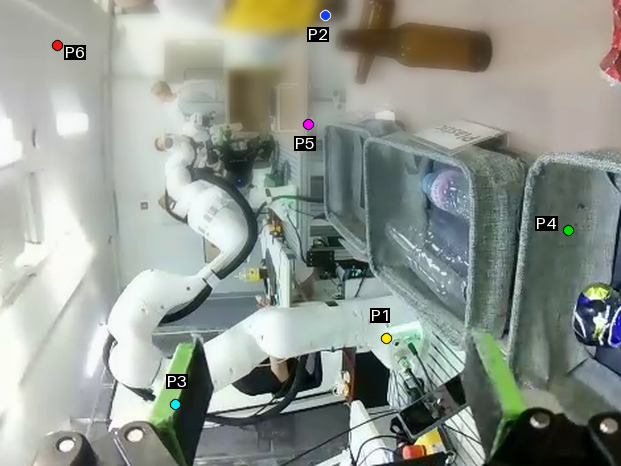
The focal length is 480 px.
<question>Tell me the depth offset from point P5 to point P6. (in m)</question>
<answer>1.17</answer>
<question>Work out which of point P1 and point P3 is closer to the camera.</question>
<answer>point P3</answer>
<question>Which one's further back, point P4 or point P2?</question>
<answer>point P2</answer>
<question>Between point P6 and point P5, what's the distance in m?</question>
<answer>2.70</answer>
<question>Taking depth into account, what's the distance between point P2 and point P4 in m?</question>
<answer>2.40</answer>
